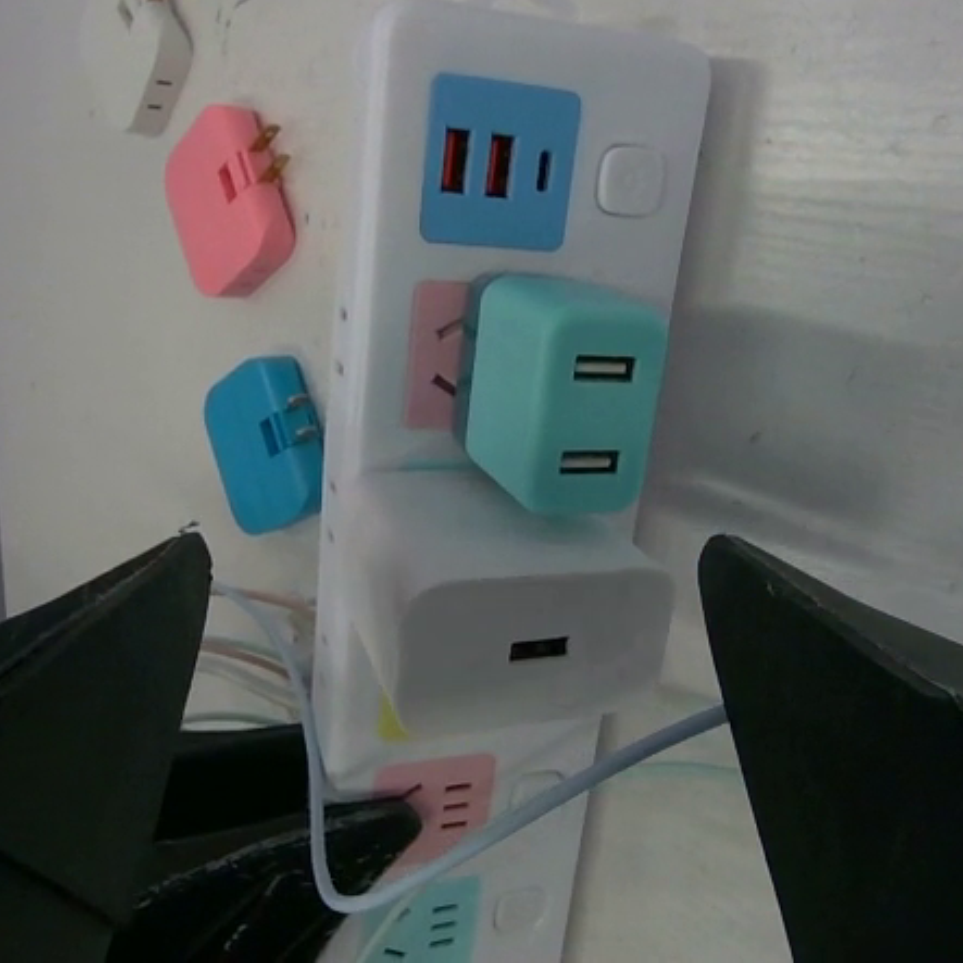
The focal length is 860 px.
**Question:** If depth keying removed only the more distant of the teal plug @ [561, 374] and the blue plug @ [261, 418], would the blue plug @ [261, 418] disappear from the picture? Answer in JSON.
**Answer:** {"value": "yes"}

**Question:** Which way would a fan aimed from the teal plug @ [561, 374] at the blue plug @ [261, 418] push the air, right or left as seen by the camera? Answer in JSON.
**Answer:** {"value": "left"}

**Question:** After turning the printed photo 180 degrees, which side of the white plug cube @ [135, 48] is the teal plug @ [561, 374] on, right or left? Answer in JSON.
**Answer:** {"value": "left"}

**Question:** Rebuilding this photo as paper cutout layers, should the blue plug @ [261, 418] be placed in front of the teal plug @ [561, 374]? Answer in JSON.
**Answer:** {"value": "no"}

